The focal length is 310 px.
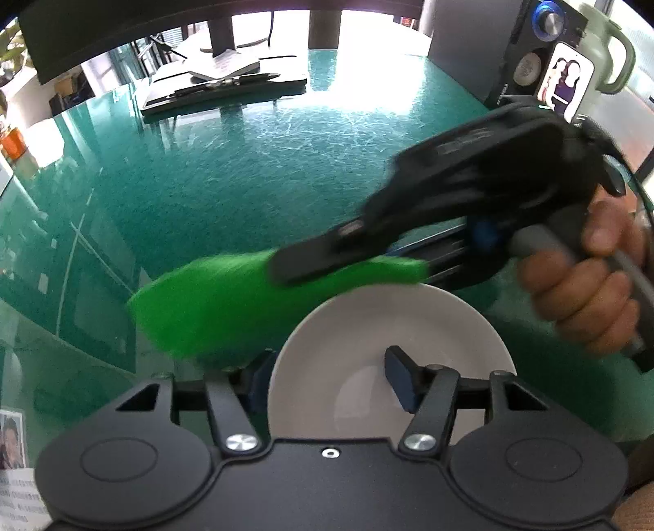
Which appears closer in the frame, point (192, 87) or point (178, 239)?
point (178, 239)

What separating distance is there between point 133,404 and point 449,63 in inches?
24.27

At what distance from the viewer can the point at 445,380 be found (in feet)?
0.29

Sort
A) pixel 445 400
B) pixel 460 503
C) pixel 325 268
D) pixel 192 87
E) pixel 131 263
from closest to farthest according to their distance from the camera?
pixel 460 503
pixel 445 400
pixel 325 268
pixel 131 263
pixel 192 87

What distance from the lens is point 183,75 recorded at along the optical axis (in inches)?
13.42

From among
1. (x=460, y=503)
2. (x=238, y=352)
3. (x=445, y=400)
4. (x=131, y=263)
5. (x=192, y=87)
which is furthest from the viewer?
(x=192, y=87)

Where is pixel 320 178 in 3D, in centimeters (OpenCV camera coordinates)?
(-1.1, -9.2, 25.7)

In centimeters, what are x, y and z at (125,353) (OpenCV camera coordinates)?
(-14.1, 4.8, 17.0)

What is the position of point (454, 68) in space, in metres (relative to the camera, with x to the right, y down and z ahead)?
(0.216, -0.381, 0.408)

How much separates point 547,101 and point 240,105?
46.3 cm

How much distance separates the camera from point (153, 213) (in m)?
0.23

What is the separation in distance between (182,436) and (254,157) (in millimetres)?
261

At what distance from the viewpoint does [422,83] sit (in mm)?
388

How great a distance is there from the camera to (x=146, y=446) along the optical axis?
0.170ft

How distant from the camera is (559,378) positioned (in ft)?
0.61

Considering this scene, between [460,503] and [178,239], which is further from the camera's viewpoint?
[178,239]

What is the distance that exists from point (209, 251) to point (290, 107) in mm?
213

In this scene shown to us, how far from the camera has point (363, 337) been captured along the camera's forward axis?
139mm

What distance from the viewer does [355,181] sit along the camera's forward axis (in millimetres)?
258

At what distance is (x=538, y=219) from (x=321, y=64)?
427 millimetres

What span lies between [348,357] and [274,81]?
1.191ft

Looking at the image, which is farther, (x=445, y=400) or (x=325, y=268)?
(x=325, y=268)

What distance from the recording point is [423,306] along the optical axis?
0.446 ft
